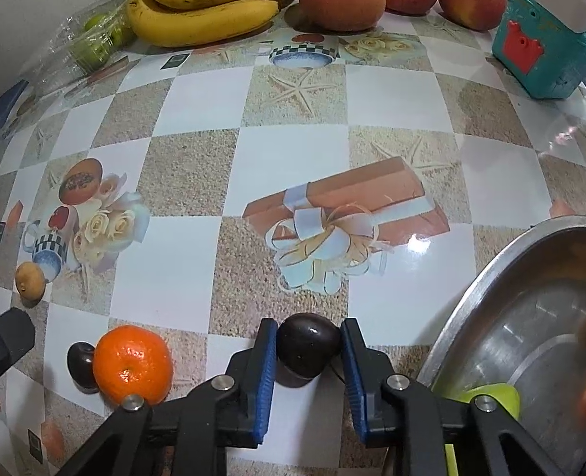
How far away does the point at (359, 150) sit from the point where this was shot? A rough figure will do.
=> 16 centimeters
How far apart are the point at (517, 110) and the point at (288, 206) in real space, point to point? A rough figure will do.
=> 19 centimeters
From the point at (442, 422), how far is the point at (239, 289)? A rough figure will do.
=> 11 centimeters
